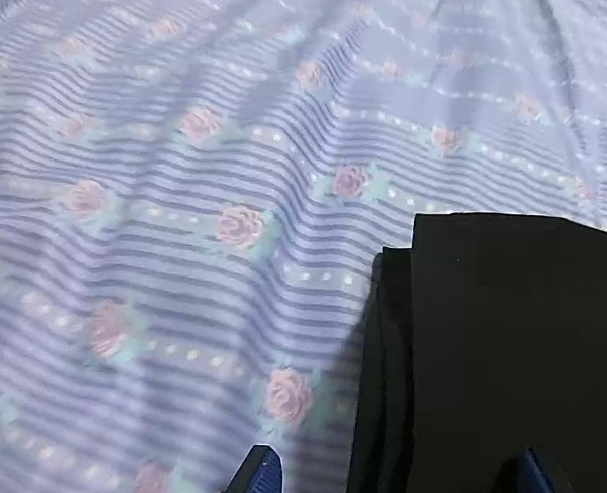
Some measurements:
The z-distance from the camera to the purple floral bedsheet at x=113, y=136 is 8.1 inches.
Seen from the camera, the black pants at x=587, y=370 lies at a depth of 4.9 inches.
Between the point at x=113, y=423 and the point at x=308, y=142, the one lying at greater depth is the point at x=308, y=142.
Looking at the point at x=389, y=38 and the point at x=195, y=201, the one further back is the point at x=389, y=38.
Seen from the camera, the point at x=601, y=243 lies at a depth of 6.4 inches.
